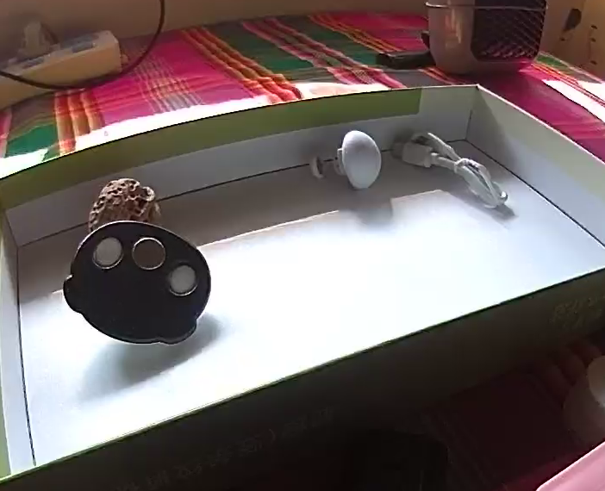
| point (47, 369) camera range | 6.1 in |
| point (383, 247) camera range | 8.1 in |
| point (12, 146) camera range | 12.1 in |
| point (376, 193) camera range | 9.4 in |
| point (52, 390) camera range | 5.8 in |
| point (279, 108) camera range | 9.3 in |
